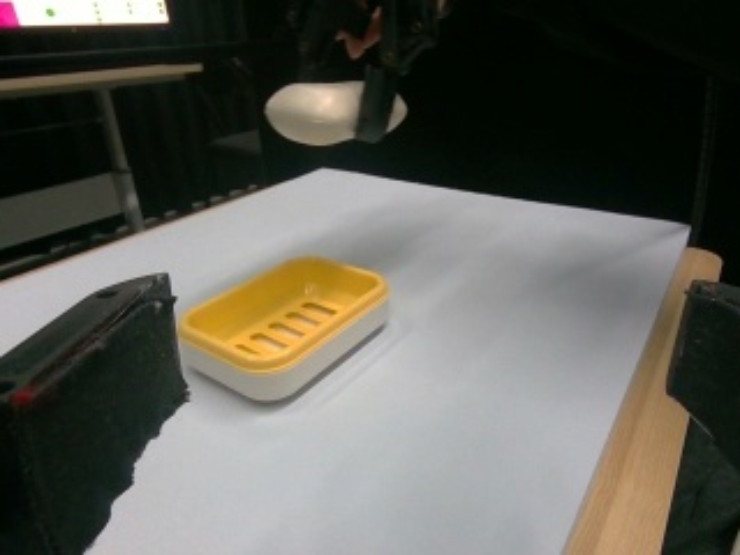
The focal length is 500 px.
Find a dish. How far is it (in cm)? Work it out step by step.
Location: (285, 320)
Endpoints: (199, 373), (382, 279)
Size in the image = √((382 − 199)² + (373 − 279)²) = 206 px
Physical size ≈ 13.8 cm
Depth = focal length × physical size / size in the image = 500 × 13.8 / 206 = 33.5 cm
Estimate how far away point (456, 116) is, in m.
0.96
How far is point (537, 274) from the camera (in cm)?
44.5
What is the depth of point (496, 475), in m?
0.25
